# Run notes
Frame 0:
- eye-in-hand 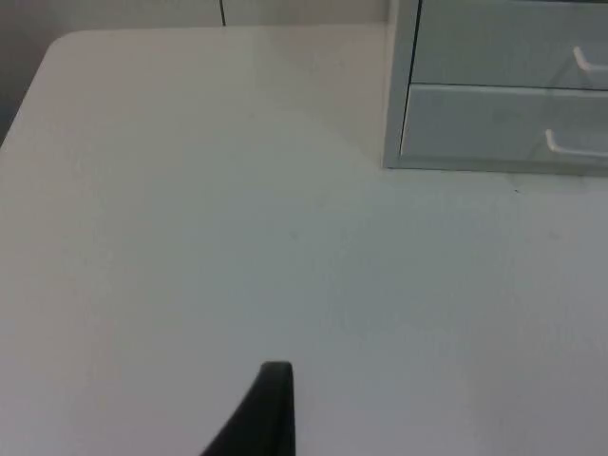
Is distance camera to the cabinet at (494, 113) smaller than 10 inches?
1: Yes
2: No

2

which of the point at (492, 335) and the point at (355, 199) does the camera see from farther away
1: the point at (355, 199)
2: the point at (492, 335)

1

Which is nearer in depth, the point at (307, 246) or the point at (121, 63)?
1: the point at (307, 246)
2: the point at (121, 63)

1

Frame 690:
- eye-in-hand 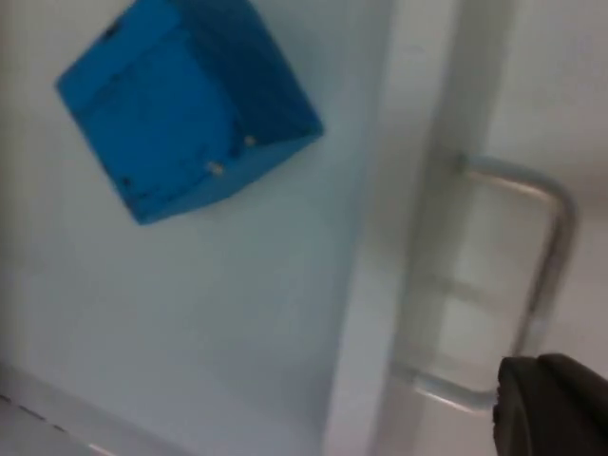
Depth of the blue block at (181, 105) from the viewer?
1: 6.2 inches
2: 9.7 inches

1

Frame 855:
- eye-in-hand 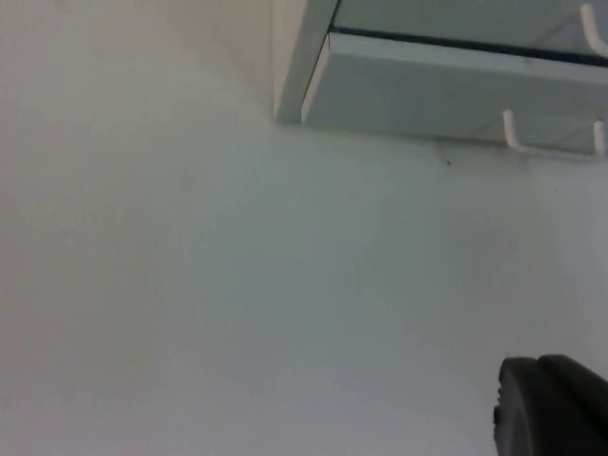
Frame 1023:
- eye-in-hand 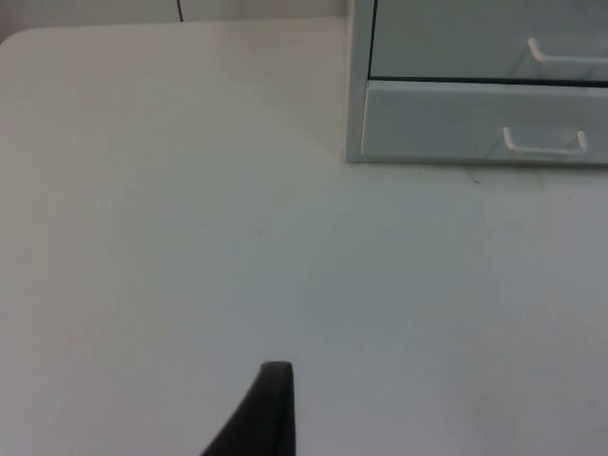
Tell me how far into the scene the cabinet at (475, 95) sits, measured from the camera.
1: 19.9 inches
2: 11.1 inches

1

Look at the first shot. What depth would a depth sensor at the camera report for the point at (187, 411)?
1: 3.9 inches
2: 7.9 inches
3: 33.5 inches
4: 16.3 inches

4

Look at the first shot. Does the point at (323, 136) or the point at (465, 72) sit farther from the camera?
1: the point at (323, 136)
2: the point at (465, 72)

1

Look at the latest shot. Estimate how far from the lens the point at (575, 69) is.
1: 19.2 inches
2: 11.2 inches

1

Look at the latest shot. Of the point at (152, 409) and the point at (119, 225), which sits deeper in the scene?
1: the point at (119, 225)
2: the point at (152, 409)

1

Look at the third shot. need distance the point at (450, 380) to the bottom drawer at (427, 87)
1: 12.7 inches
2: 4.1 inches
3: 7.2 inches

3

